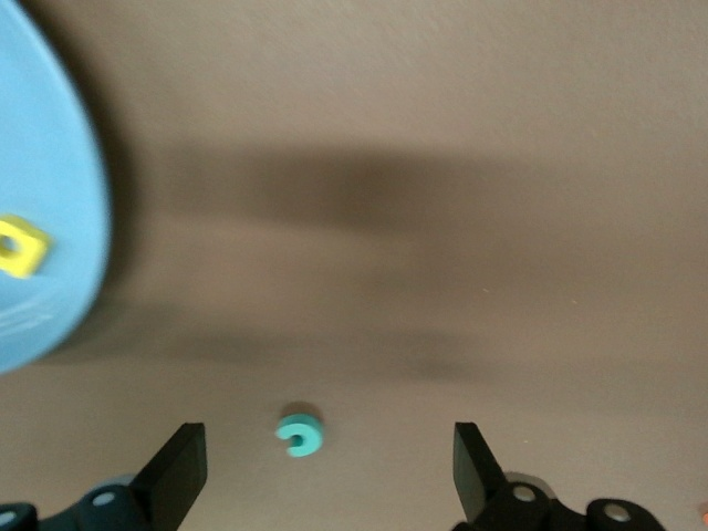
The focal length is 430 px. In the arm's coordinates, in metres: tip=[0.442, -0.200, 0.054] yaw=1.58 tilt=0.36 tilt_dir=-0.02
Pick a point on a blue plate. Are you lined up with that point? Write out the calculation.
Blue plate: pixel (52, 174)
Where the gripper would land: (337, 340)
Error right in the picture ≈ -0.118 m
Error up in the picture ≈ 0.088 m
Picture right, in the arm's axes = (cos(yaw), sin(yaw)) = (cos(1.58), sin(1.58)) = (-0.009, 1.000)
Picture up, in the arm's axes = (-sin(yaw), cos(yaw)) = (-1.000, -0.009)
Move = error right * picture right + error up * picture up = -0.118 * (-0.009, 1.000) + 0.088 * (-1.000, -0.009) = (-0.087, -0.119) m
New position = tip + move = (0.442, -0.200) + (-0.087, -0.119) = (0.355, -0.319) m
Distance to move = sqrt((-0.087)^2 + (-0.119)^2) = 0.147 m
Lined up (within 0.02 m)? 0.147 >= 0.02, so no
